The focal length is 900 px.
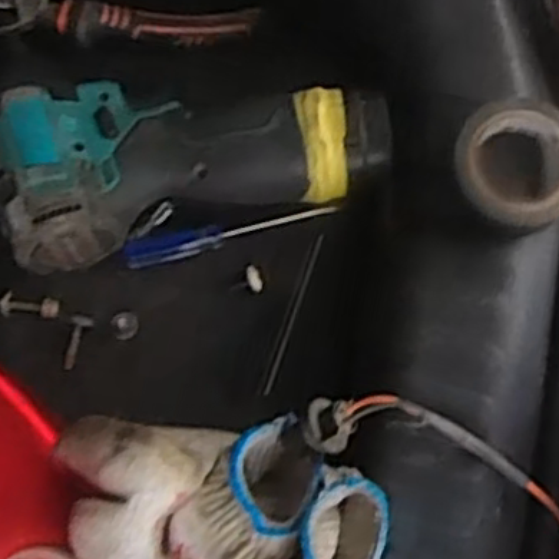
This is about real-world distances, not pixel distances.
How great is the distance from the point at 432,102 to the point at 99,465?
24.3cm

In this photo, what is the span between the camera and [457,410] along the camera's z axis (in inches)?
16.27

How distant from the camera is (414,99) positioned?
47.1cm

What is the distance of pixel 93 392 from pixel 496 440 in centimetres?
21.0

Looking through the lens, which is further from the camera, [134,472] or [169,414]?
[169,414]

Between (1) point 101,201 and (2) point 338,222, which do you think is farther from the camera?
(2) point 338,222

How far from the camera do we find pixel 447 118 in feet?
1.51

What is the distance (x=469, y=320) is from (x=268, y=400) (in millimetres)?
112

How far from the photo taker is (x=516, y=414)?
0.41 m

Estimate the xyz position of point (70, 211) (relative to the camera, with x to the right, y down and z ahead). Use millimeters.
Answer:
(-101, -33, 447)

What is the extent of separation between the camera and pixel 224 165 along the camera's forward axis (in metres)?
0.47

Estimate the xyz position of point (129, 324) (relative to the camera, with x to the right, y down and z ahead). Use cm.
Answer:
(-7.9, 2.4, 48.3)

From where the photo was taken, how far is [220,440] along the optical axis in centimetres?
45.0

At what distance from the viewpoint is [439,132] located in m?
0.47

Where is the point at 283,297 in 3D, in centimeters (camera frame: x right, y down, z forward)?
(0.2, 1.0, 48.8)

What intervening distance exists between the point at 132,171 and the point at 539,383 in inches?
8.95

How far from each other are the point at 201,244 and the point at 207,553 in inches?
6.35

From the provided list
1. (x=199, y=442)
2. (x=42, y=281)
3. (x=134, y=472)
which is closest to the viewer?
(x=134, y=472)

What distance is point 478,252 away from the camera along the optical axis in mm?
436

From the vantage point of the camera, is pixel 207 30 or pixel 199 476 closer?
pixel 199 476

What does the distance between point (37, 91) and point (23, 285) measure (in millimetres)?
103

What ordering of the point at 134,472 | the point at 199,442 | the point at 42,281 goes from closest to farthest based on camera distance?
the point at 134,472
the point at 199,442
the point at 42,281

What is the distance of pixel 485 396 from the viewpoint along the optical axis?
41.4 cm
